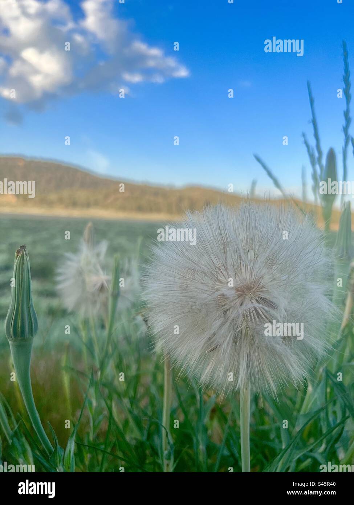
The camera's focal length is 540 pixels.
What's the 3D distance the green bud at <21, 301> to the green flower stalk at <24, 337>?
1.8 centimetres

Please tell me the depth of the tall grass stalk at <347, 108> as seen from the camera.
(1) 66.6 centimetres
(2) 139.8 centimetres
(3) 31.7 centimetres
(3) 31.7 centimetres

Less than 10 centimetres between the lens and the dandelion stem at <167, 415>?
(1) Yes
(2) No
(2) No

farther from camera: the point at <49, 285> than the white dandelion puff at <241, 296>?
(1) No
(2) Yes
(2) Yes

